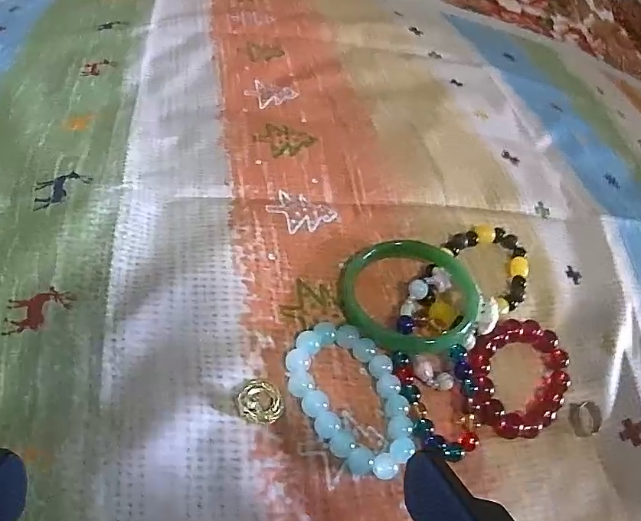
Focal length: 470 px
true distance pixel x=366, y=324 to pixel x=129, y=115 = 22 centimetres
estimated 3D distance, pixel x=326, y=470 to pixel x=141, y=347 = 10 centimetres
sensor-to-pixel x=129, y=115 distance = 30 centimetres
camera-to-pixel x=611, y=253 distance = 32 centimetres
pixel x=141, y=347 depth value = 19 centimetres
